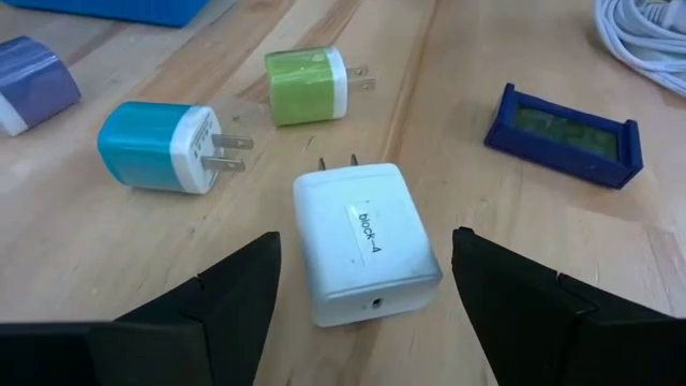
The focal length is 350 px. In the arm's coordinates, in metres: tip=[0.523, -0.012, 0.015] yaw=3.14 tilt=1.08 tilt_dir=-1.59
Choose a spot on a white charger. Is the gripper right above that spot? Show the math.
White charger: at (375, 275)
Spot straight below the gripper: (375, 250)
Gap right in the image ≈ -0.001 m
Gap up in the image ≈ -0.012 m
Image right, in the arm's axes = (cos(yaw), sin(yaw)) = (cos(3.14), sin(3.14)) = (-1.000, 0.002)
Image up, in the arm's axes = (-sin(yaw), cos(yaw)) = (-0.002, -1.000)
Move = gap right × image right + gap up × image up = -0.001 × (-1.000, 0.002) + (-0.012) × (-0.002, -1.000) = (0.001, 0.012) m
Goal = tip + move = (0.523, -0.012) + (0.001, 0.012) = (0.524, 0.000) m
Length of the move = √(0.001² + 0.012²) = 0.012 m
Lined up (within 0.02 m)? 0.012 < 0.02, so yes
